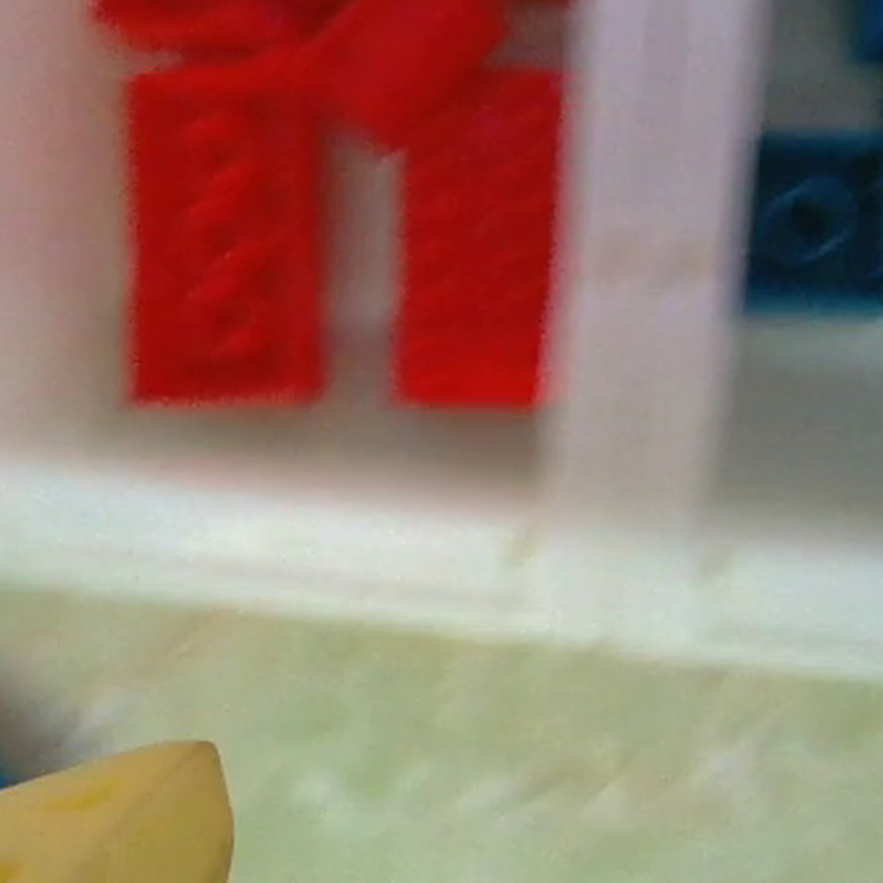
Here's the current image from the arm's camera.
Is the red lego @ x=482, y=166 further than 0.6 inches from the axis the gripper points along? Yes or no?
Yes.
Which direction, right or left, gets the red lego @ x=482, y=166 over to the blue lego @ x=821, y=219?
Right.
